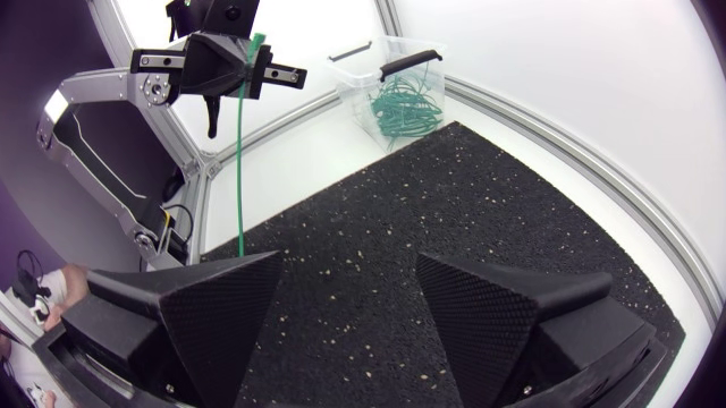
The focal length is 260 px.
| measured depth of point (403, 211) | 37.1 centimeters |
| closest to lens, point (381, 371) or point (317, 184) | point (381, 371) |
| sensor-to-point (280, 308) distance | 31.7 centimeters |
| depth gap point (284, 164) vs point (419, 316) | 34.2 centimeters |
